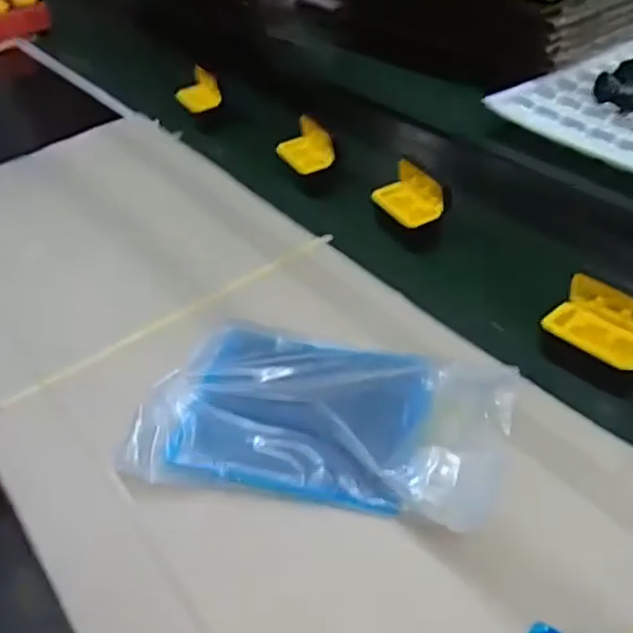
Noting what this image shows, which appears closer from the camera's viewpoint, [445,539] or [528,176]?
[445,539]

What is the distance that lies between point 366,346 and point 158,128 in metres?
0.562

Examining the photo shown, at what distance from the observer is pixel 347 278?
64.5 centimetres

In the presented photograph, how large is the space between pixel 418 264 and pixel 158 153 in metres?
0.406

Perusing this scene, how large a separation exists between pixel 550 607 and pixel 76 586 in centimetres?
30.2

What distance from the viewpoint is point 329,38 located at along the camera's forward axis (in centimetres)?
127.1

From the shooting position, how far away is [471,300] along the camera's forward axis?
2.054 ft

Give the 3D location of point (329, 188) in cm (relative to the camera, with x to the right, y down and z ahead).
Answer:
(1.6, -14.9, 76.4)

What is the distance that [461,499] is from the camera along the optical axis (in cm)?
43.2

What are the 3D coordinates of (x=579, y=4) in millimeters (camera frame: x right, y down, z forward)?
(354, -420, 873)

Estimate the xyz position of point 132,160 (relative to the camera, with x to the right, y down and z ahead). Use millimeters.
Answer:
(-236, -200, 861)

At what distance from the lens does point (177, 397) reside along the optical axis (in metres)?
0.519

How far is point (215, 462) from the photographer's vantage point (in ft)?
1.557

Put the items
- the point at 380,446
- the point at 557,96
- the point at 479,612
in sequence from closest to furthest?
the point at 479,612 → the point at 380,446 → the point at 557,96

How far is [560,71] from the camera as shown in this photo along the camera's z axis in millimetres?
930

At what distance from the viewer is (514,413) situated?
1.594ft

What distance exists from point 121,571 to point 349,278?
1.113 feet

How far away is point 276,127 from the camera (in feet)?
2.874

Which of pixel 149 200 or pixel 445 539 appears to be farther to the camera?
pixel 149 200

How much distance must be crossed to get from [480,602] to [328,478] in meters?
0.131

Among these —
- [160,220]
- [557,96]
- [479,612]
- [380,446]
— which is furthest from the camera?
[557,96]

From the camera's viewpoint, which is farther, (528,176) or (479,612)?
(528,176)

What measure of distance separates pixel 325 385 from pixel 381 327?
0.377 feet
